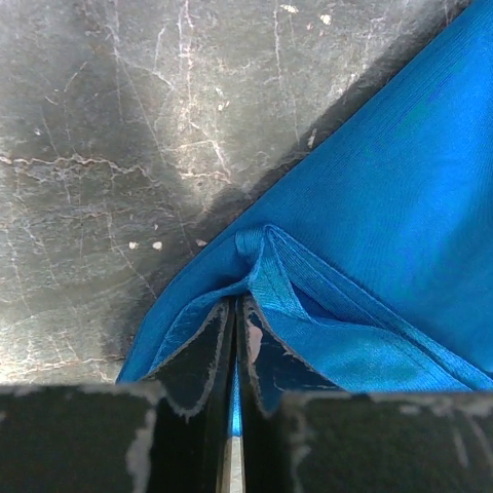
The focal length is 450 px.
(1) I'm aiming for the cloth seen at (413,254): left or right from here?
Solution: Right, that's it.
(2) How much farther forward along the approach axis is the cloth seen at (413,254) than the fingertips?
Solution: I'd say 0.027m.
